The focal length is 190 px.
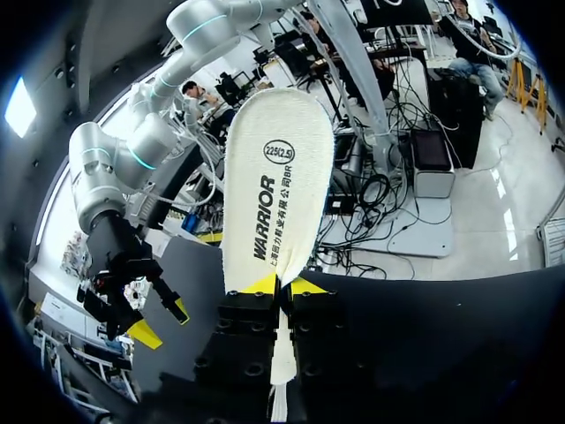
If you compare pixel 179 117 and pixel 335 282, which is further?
pixel 179 117

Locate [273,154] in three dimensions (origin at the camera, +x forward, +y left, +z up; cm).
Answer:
(10.1, 0.6, 3.0)

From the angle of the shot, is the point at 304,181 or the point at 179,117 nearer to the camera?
the point at 304,181

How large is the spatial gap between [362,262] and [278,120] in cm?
97.4

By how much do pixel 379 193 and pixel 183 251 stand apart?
1.004 meters

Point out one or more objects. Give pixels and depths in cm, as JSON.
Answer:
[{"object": "insole", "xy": [275, 177], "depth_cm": 10.4}]

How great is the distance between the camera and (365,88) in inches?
23.70

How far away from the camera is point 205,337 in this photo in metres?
0.292

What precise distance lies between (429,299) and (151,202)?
52.88 inches

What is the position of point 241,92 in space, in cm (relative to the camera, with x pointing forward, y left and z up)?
(440.5, 119.9, 323.5)

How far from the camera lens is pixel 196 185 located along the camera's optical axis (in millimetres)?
1911

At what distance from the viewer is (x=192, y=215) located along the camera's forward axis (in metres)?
1.953

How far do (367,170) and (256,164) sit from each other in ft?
3.637

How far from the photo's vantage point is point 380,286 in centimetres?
20.9

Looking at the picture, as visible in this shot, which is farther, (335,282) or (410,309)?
(335,282)

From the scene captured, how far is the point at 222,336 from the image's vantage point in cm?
6.5

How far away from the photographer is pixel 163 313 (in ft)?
1.309

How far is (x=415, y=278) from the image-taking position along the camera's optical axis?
2.320 ft
